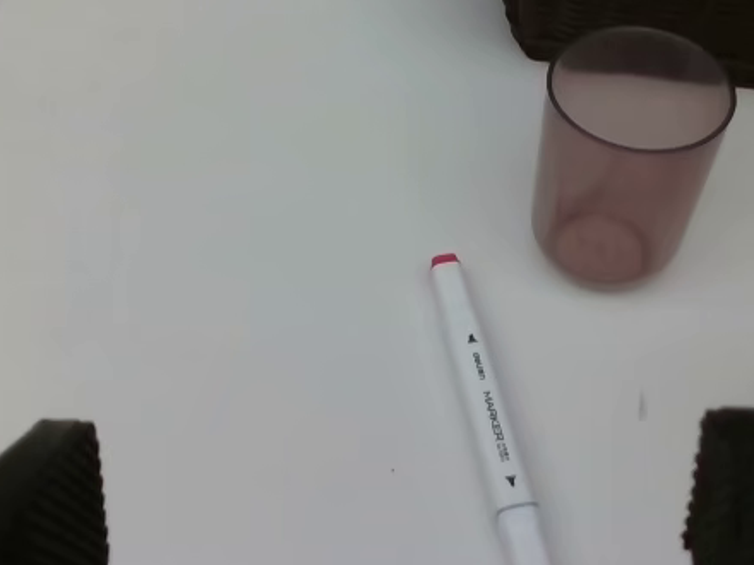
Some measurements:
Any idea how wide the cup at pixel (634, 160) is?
That'd be about 6.0 centimetres.
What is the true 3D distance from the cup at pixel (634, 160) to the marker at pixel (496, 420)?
Roughly 10.0 centimetres in a straight line.
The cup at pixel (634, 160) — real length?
10.0 centimetres end to end.
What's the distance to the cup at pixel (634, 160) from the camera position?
It's roughly 34.3 centimetres from the lens.
